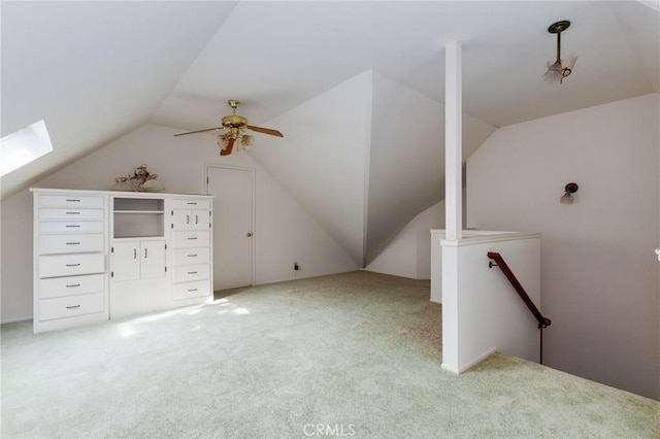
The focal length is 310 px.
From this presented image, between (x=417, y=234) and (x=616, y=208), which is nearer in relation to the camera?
(x=616, y=208)

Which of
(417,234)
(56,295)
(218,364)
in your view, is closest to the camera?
(218,364)

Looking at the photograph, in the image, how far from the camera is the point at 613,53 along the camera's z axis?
259 centimetres

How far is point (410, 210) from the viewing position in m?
5.56

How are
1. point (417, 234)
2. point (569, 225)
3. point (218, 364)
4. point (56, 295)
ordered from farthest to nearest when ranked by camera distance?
point (417, 234)
point (569, 225)
point (56, 295)
point (218, 364)

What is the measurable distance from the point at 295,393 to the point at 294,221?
401 centimetres

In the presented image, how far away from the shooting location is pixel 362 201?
177 inches

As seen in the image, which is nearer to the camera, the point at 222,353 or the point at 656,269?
the point at 222,353

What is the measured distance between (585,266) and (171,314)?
5.15 meters

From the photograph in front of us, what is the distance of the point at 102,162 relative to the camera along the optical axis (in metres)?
3.95

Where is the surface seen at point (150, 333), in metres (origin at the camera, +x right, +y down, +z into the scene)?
(-1.77, 1.12, 3.04)

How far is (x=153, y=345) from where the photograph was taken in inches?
108

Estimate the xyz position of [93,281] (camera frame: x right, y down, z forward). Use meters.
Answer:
(-2.57, 0.68, 3.34)

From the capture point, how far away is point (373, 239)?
5730 millimetres

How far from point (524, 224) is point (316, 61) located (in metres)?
3.74

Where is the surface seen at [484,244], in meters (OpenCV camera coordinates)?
(1.28, 0.21, 2.55)

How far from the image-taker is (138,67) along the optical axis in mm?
2156

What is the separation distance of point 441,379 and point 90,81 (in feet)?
10.1

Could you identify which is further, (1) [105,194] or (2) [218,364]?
(1) [105,194]

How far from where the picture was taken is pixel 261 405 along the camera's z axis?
188 centimetres

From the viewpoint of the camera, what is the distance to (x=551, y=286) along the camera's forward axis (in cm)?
420

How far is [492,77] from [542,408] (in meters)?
2.83

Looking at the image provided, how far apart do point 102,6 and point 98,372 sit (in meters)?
2.38
